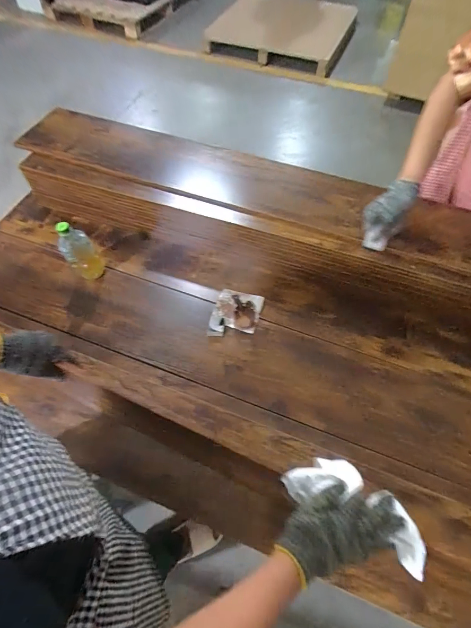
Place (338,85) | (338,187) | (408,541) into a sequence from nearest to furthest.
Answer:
(408,541), (338,187), (338,85)

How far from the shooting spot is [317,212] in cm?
92.5

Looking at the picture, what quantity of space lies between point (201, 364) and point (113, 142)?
817mm

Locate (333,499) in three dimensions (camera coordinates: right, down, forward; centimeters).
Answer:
(14.6, 27.6, 49.1)

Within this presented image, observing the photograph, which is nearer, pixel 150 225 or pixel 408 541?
pixel 408 541

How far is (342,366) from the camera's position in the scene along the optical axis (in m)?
0.87

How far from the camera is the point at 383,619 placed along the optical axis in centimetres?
105.4

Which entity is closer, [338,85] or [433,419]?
[433,419]

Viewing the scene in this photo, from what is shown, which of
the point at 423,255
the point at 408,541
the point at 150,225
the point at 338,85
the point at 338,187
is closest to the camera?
the point at 408,541

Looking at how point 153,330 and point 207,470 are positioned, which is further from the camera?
point 153,330

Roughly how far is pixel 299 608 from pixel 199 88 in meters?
2.90

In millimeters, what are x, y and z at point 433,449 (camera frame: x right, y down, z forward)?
(464, 317, 773)

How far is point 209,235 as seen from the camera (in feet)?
3.24

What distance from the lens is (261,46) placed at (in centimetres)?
219.5

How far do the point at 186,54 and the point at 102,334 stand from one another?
2316mm

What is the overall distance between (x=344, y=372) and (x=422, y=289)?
0.972 feet

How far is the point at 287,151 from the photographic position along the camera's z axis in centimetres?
214.9

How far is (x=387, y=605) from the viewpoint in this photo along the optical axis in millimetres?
623

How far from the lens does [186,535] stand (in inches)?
45.55

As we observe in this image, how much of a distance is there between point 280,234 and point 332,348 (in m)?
0.34

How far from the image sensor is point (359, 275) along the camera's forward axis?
0.91 meters

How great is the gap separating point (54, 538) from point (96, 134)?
47.59 inches

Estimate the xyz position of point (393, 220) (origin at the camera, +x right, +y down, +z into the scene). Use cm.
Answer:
(37.8, -22.4, 79.1)
